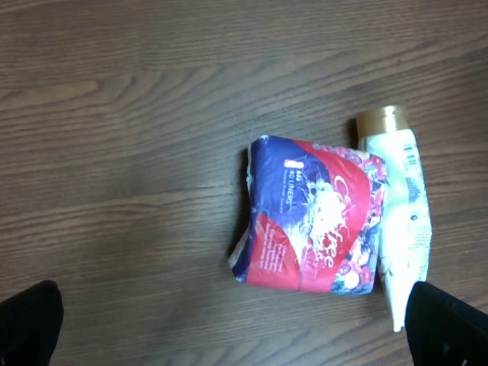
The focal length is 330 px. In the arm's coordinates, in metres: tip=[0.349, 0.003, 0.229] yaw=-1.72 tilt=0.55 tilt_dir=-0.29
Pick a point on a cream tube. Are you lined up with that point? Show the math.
Cream tube: at (385, 135)
Where the gripper would land: (207, 237)
Error right in the image ≈ 0.166 m
Error up in the image ≈ 0.099 m
Image right, in the arm's axes = (cos(yaw), sin(yaw)) = (cos(-1.72), sin(-1.72)) = (-0.149, -0.989)
Image up, in the arm's axes = (-sin(yaw), cos(yaw)) = (0.989, -0.149)
Move = error right × image right + error up × image up = 0.166 × (-0.149, -0.989) + 0.099 × (0.989, -0.149) = (0.073, -0.179) m
New position = tip + move = (0.349, 0.003) + (0.073, -0.179) = (0.422, -0.176) m
Distance to move = √(0.073² + (-0.179)²) = 0.193 m
Lined up (within 0.02 m)? 0.193 ≥ 0.02, so no
